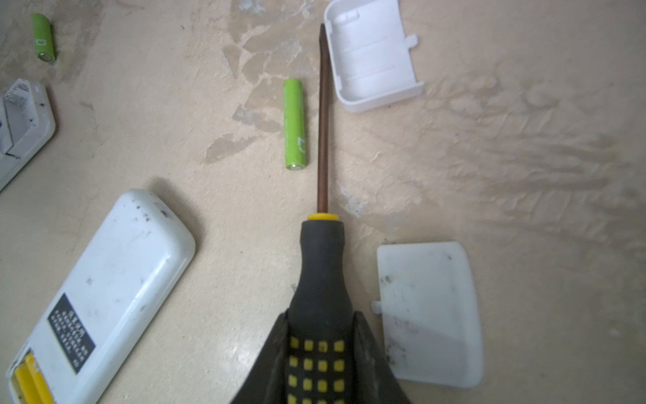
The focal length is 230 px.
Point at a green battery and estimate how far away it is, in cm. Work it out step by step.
Position in the image: (294, 115)
Opposite edges: (292, 78), (296, 169)
Apparent size = √((296 − 292)² + (169 − 78)²) = 91 px
True size ≈ 4.4 cm
Depth = focal length × true size ÷ apparent size = 230 × 4.4 ÷ 91 = 11.1 cm
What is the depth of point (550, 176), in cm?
8.9
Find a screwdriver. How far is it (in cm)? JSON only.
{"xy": [319, 372], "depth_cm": 6.7}
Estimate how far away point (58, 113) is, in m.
0.181
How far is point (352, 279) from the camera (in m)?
0.103
